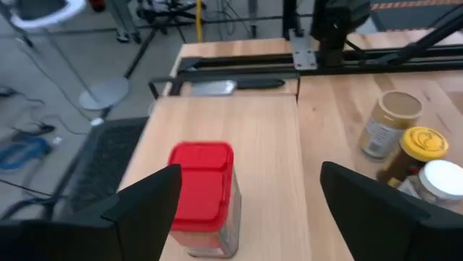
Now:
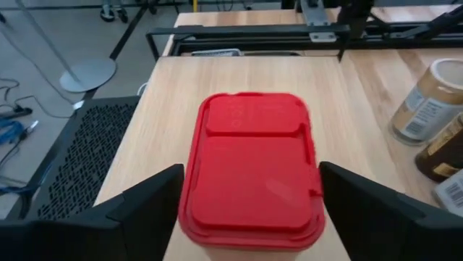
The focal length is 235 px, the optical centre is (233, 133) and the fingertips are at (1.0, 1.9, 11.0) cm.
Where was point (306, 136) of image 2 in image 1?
[227, 170]
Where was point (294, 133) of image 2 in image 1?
[220, 168]
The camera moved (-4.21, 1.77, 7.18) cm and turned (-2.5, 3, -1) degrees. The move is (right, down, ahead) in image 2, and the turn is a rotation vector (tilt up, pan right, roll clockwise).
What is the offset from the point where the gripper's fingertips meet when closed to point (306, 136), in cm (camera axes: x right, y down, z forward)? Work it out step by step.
Match in image 1: (227, 170)
Lens distortion: small
Without the rotation = (227, 170) rotated by (2.5, -3, 1) degrees = (214, 159)
Parallax in x = 214 - 306 = -92 px
Pixels from centre = 214 - 233 = -19 px
Depth = (focal length * move right - pixels from centre * move ahead) / parallax = (235 * (-4.21) - (-19) * 7.18) / (-92) = (-989.35 - (-136.42)) / (-92) = -852.93 / (-92) = 9.3 cm
Right of the camera = (x - centre x) * depth / focal length = (306 - 233) * 9.3 / 235 = 2.9 cm
Down from the camera = (y - centre y) * depth / focal length = (136 - 133) * 9.3 / 235 = 0.1 cm
Offset = (right, down, depth) - fingertips = (2.9, 0.1, 9.3) - (1.0, 1.9, 11.0) = (1.9, -1.8, -1.7) cm
If I closed now, would that point be between the fingertips? no
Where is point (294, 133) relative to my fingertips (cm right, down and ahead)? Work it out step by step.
Match in image 1: (220, 168)
Lens distortion: small
Without the rotation = (220, 168) rotated by (2.5, -3, 1) degrees = (207, 157)
Parallax in x = 207 - 294 = -87 px
Pixels from centre = 207 - 233 = -26 px
Depth = (focal length * move right - pixels from centre * move ahead) / parallax = (235 * (-4.21) - (-26) * 7.18) / (-87) = (-989.35 - (-186.68)) / (-87) = -802.67 / (-87) = 9.2 cm
Right of the camera = (x - centre x) * depth / focal length = (294 - 233) * 9.2 / 235 = 2.4 cm
Down from the camera = (y - centre y) * depth / focal length = (133 - 133) * 9.2 / 235 = 0.0 cm
Offset = (right, down, depth) - fingertips = (2.4, 0.0, 9.2) - (1.0, 1.9, 11.0) = (1.4, -1.9, -1.8) cm
If I closed now, would that point be between the fingertips? no
